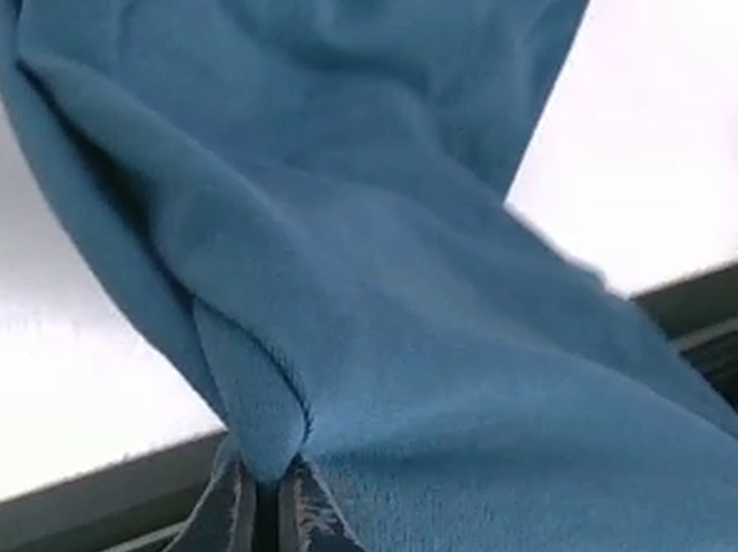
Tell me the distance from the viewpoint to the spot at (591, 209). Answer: 420 millimetres
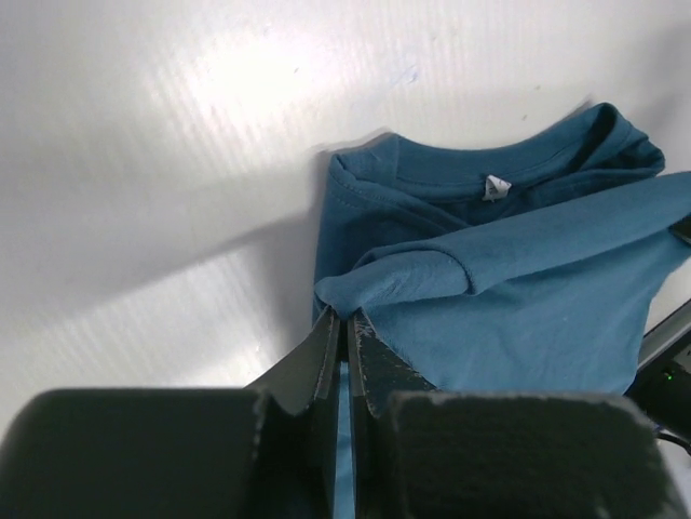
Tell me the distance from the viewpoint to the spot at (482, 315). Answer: 198 millimetres
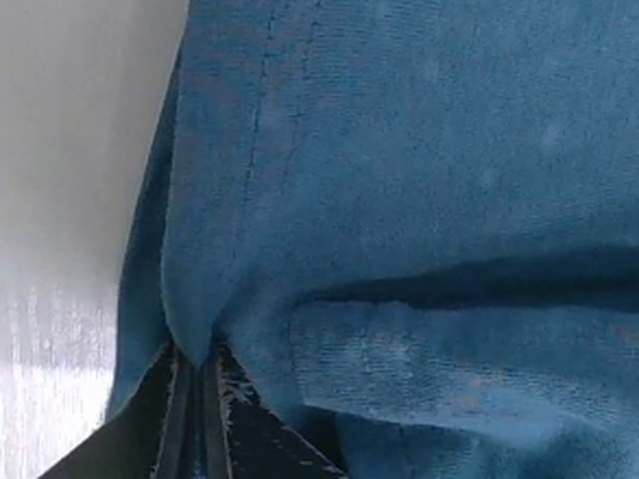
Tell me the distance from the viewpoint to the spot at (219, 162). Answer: 123 millimetres
